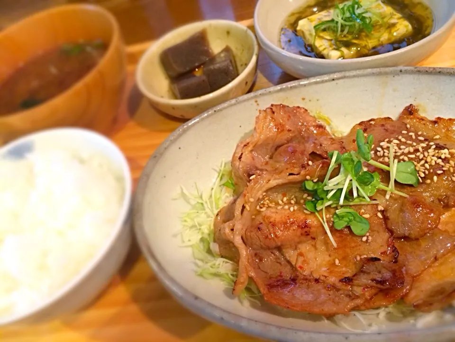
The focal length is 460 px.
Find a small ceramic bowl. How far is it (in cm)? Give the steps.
Pixel: (216, 42)
Edges: (141, 91), (256, 42)
Size in the image = sqrt((256 - 141)^2 + (91 - 42)^2) = 125 px
Real size ≈ 9.4 cm
Distance = focal length * real size / size in the image = 460 * 9.4 / 125 = 34.6 cm
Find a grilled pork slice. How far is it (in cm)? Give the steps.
Pixel: (281, 143)
Edges: (231, 163), (324, 126)
Size in the image = sqrt((324 - 231)^2 + (163 - 126)^2) = 100 px
Real size ≈ 5.8 cm
Distance = focal length * real size / size in the image = 460 * 5.8 / 100 = 26.7 cm
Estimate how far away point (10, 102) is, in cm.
29.5
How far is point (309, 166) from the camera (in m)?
0.254
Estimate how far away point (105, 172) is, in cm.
26.9
